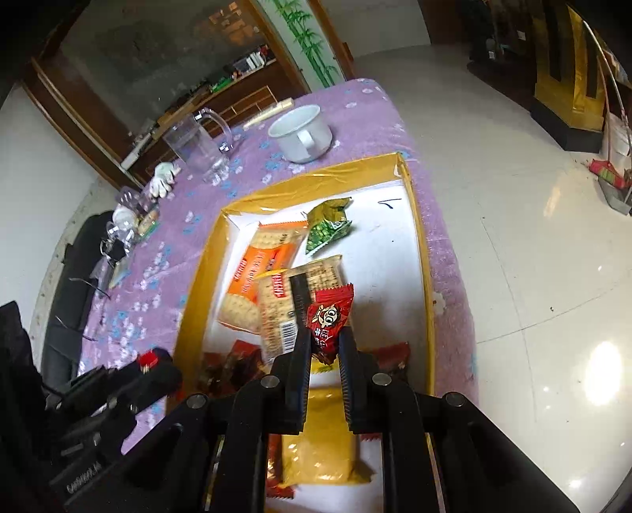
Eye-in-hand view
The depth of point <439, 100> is 1565 mm.
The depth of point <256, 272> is 236 mm.
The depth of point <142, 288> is 377 mm.
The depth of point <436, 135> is 1366 mm.
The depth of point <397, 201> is 227 mm.
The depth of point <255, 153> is 425 mm.
